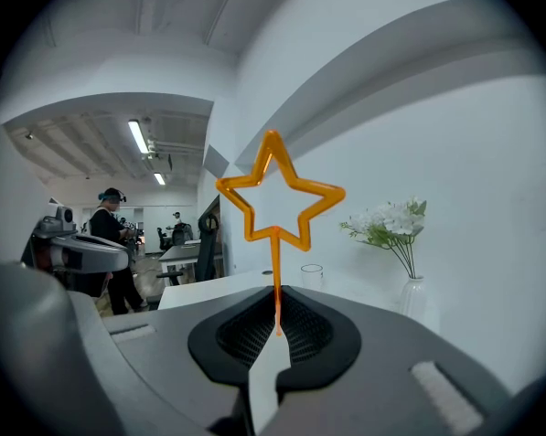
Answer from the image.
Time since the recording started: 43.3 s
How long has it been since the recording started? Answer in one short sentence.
It has been 43.3 seconds since the recording started.
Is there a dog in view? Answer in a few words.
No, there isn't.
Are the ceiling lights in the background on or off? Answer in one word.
On
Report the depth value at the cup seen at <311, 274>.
433 mm
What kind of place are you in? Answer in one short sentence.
You are in an indoor workspace with white walls and an arched opening.
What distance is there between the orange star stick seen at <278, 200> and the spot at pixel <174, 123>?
3201 mm
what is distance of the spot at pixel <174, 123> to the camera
2246 mm
